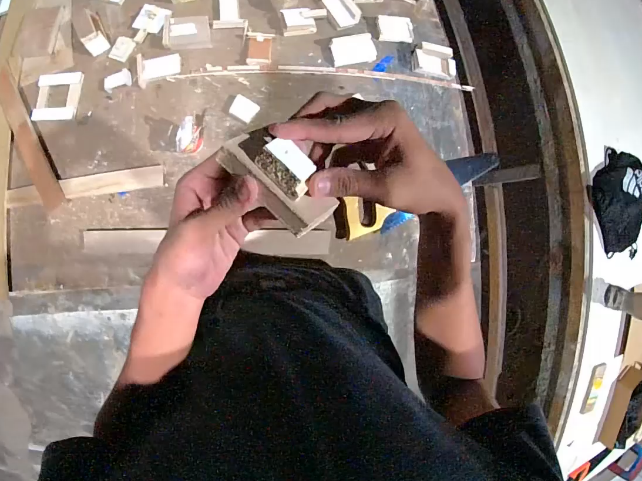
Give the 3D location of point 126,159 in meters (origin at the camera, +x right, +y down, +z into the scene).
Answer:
(-0.345, -0.153, 0.581)

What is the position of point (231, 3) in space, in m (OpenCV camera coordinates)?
(-0.150, -0.484, 0.610)

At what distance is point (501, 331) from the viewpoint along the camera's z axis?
4.465ft

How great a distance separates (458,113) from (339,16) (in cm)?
31.5

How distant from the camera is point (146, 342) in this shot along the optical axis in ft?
0.94

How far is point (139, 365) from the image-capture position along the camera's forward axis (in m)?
0.29

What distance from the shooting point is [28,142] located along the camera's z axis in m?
0.52

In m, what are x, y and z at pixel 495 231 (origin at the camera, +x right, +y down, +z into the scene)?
(0.693, -0.041, 1.315)

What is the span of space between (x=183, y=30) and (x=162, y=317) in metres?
0.58

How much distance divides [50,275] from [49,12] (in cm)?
61.5

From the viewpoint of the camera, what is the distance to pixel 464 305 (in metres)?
0.33

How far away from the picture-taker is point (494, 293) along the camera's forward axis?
1334mm

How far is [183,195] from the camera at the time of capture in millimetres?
276

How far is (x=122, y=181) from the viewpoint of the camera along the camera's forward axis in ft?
2.00

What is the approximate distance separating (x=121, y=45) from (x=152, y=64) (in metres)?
0.09

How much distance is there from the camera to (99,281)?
0.60 meters

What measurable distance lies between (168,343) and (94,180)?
0.47m

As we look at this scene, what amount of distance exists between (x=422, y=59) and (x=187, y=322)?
66.3 centimetres
